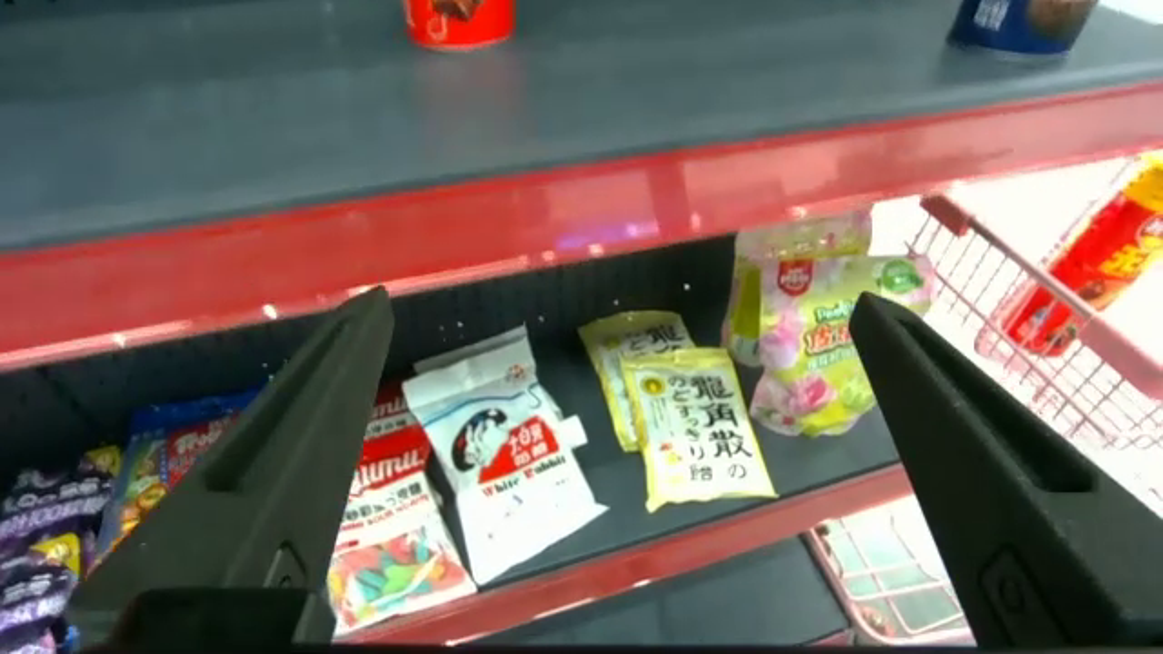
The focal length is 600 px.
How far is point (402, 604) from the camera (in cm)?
52.3
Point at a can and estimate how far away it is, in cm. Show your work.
Location: (478, 29)
Edge pixels: (407, 25), (513, 25)
Apparent size = 513 - 407 = 106 px
Actual size: about 6.4 cm
Depth = focal length * actual size / apparent size = 600 * 6.4 / 106 = 36.2 cm
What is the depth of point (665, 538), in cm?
57.8
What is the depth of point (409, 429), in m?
0.603
